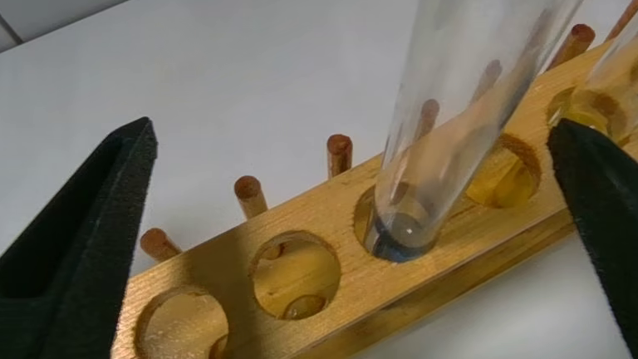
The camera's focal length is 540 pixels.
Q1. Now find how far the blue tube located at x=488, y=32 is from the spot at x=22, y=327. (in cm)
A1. 7.1 cm

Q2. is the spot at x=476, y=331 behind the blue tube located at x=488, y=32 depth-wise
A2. yes

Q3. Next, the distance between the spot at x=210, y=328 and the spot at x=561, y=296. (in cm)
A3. 13.6 cm

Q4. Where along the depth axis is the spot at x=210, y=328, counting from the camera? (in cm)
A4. 19.3 cm

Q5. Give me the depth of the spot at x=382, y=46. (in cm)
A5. 26.7 cm

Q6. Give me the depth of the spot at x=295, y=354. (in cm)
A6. 12.6 cm

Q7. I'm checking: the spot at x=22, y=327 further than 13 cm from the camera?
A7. no

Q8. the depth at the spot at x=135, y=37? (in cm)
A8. 27.7 cm

